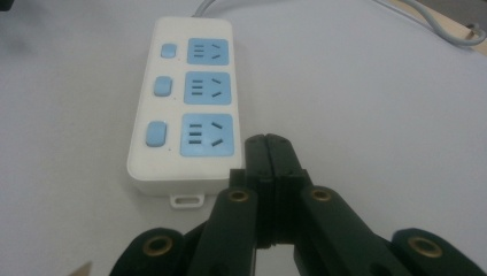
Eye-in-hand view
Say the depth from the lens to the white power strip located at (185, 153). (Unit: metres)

0.157 metres

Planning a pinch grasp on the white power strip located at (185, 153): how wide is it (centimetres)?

6.9 centimetres

